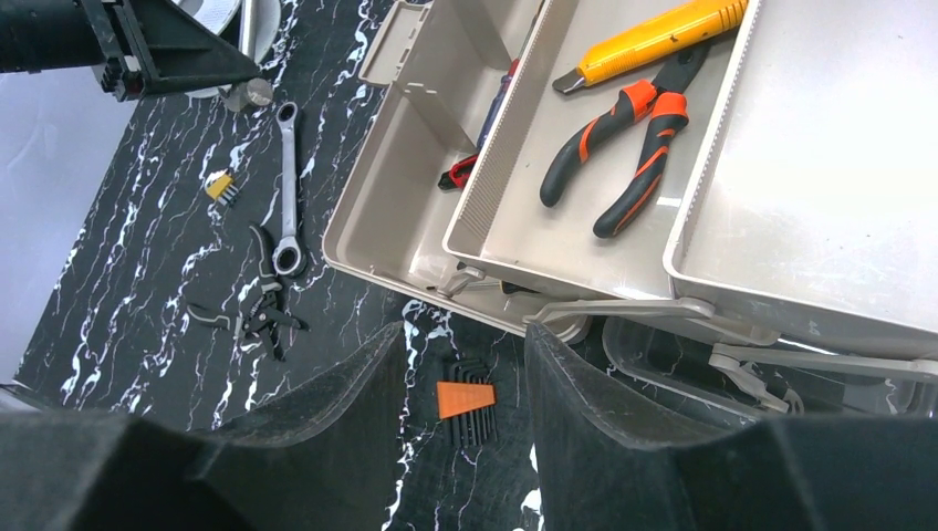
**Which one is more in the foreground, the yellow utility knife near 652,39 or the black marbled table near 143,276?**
The yellow utility knife

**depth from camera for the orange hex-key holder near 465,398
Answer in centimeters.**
40.5 cm

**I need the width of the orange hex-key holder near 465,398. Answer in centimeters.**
5.0 cm

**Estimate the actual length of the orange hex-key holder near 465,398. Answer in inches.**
2.8 in

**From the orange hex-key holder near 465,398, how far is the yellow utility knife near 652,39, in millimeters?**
297 mm

